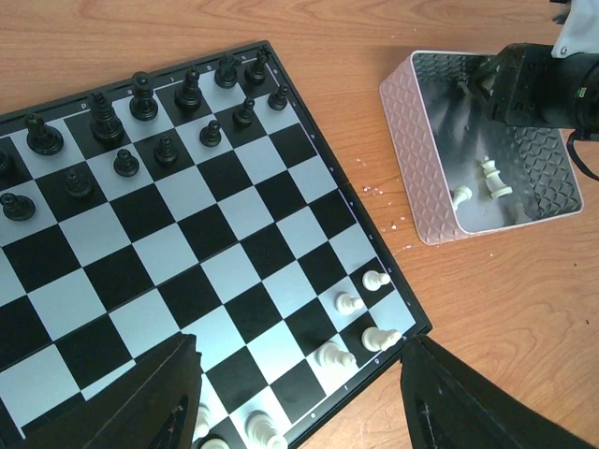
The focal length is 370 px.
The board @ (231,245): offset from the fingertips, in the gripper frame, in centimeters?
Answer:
It's 5 centimeters left, 5 centimeters down and 16 centimeters forward.
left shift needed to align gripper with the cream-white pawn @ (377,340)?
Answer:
No.
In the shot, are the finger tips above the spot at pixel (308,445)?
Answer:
Yes.
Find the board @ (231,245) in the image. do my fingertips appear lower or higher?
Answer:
In the image, the fingertips appear lower than the board @ (231,245).
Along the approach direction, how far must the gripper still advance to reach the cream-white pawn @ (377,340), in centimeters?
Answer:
I'd say 14 centimeters.
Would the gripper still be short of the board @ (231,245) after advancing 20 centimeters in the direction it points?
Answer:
No.
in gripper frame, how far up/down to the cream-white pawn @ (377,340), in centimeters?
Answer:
Move the gripper 12 centimeters down.
